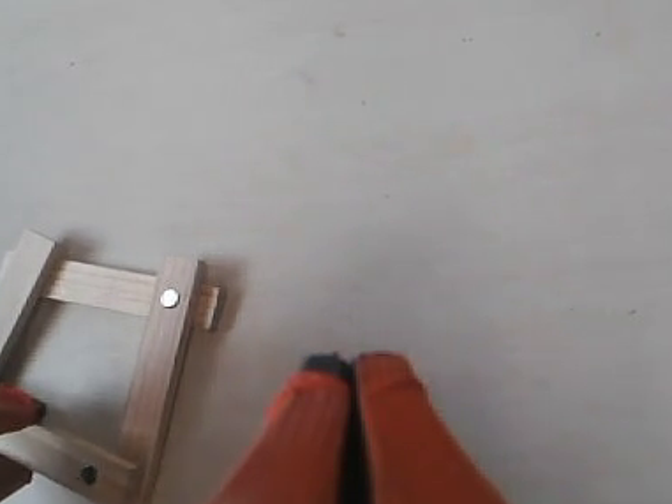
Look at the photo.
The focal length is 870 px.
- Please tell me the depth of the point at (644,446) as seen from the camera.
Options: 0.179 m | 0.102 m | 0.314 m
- 0.314 m
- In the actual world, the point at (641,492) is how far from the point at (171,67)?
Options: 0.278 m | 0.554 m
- 0.278 m
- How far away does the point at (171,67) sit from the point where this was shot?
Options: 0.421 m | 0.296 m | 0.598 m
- 0.421 m
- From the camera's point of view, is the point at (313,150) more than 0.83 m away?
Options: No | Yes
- No
